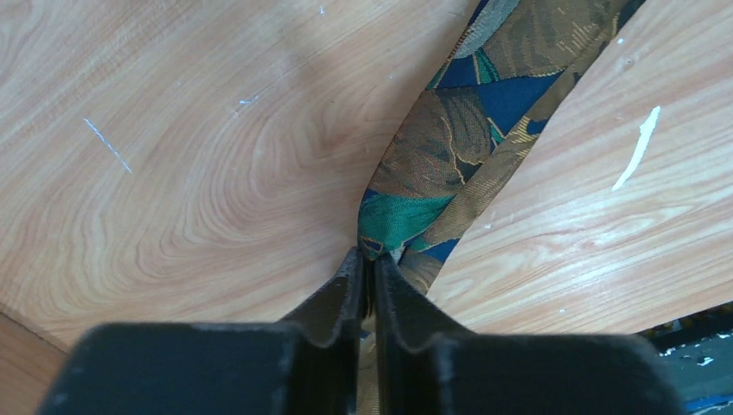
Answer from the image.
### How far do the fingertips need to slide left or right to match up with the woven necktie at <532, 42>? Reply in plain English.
The lateral move that lines the hand up with the woven necktie at <532, 42> is 5.0 centimeters right.

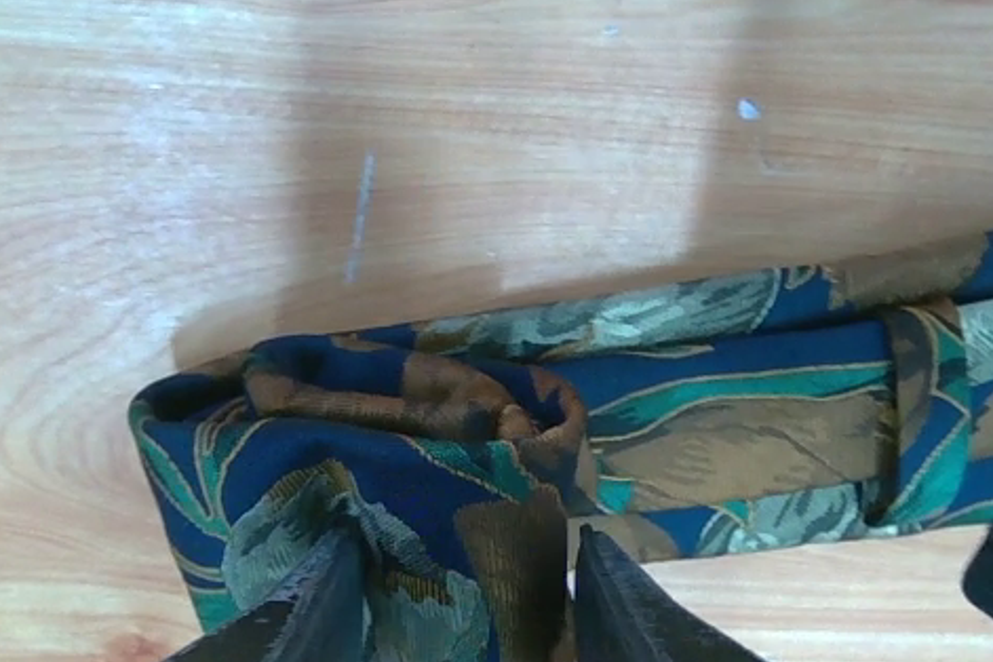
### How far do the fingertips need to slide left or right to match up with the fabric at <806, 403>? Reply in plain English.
The lateral move that lines the hand up with the fabric at <806, 403> is 6.3 centimeters right.

